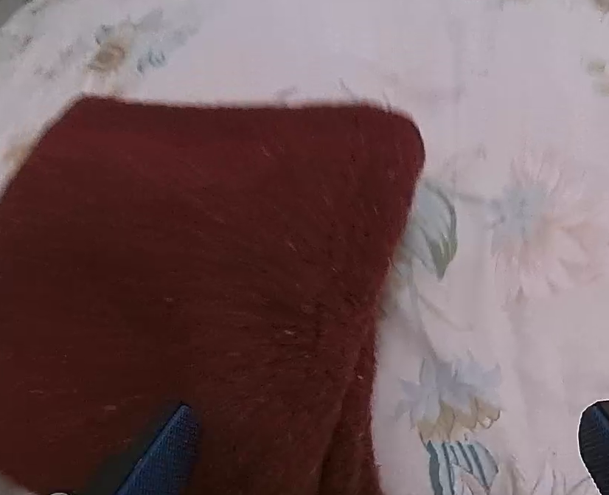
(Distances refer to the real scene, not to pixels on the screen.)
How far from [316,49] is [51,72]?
39.5 cm

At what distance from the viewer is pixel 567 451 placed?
0.524ft

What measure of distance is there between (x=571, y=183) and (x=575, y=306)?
83 mm

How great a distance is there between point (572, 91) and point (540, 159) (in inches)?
3.39

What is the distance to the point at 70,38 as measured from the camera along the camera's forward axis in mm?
585

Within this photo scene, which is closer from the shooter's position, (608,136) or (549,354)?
(549,354)

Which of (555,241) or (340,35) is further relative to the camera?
(340,35)

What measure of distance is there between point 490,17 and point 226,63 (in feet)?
0.811

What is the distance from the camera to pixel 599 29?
0.323 meters

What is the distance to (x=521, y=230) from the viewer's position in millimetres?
227

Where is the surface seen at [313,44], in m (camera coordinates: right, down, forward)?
(0.002, -0.181, 0.380)

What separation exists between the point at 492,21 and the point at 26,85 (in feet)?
1.942

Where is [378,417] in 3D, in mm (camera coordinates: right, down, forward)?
(32, 77, 193)

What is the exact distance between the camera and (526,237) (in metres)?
0.224

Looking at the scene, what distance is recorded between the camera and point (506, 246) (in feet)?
0.735

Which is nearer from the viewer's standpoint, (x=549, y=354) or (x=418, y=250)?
(x=549, y=354)

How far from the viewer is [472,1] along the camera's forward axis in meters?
0.383

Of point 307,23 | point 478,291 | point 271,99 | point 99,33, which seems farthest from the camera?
point 99,33

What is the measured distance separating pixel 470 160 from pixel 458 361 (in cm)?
13.0

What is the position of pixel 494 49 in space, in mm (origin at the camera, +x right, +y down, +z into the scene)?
(149, -167, 327)

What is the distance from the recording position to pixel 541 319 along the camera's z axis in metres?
0.197

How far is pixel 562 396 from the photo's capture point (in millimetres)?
174

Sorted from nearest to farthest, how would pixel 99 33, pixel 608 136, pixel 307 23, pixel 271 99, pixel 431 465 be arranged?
pixel 431 465
pixel 608 136
pixel 271 99
pixel 307 23
pixel 99 33
